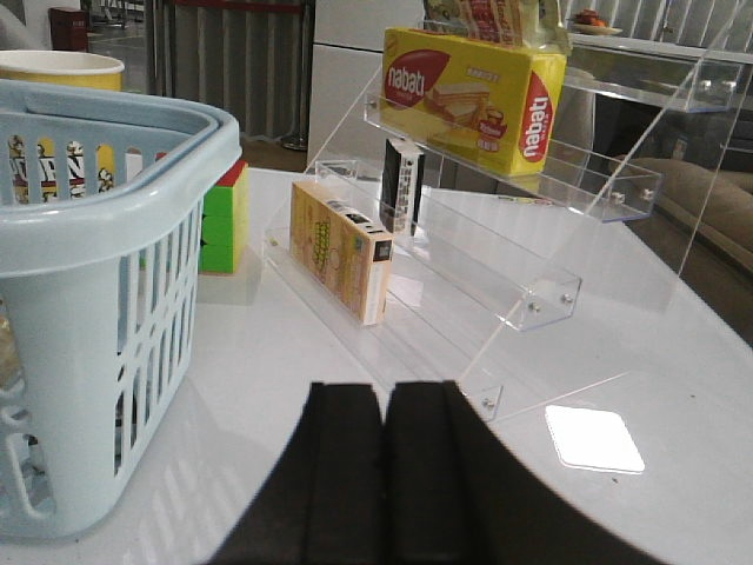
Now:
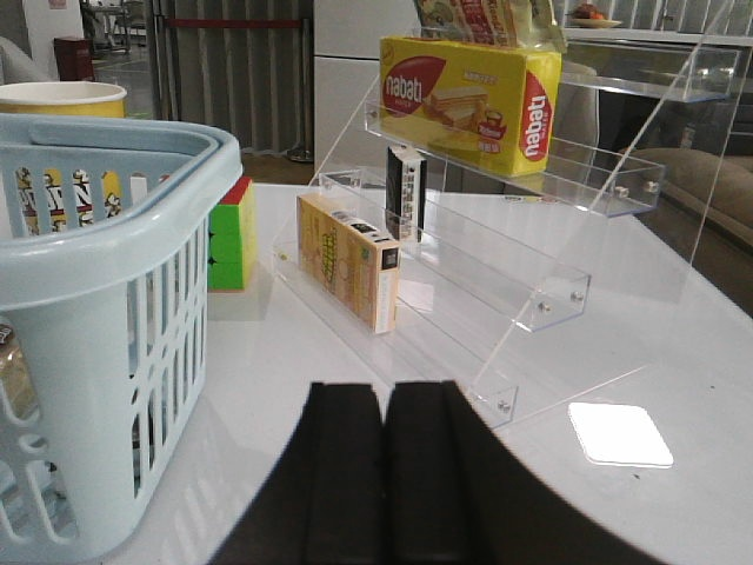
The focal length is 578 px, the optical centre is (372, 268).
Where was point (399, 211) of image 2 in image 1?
[394, 204]
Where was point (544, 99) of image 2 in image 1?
[546, 100]
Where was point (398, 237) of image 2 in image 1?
[391, 229]
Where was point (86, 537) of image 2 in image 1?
[63, 512]
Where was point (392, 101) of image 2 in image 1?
[393, 93]
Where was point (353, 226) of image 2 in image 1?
[347, 216]
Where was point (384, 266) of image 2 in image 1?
[376, 258]
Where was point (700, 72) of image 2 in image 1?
[703, 83]
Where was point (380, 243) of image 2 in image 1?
[374, 234]
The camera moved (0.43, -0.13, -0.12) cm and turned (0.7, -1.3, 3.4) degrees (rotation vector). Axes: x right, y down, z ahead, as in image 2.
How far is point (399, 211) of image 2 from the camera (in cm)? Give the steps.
Same point in image 1: (394, 204)
Lens distortion: small
With the camera's turn undone = (394, 204) rotated by (-0.7, 1.3, -3.4) degrees = (403, 209)
Parallax in x = 403 − 399 = 4 px, too small to triangulate
Depth by eye ≈ 50.4 cm
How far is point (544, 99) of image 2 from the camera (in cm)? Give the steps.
Same point in image 1: (546, 100)
Lens distortion: small
With the camera's turn undone = (546, 100) rotated by (-0.7, 1.3, -3.4) degrees = (550, 96)
Parallax in x = 550 − 544 = 6 px, too small to triangulate
Depth by eye ≈ 43.9 cm
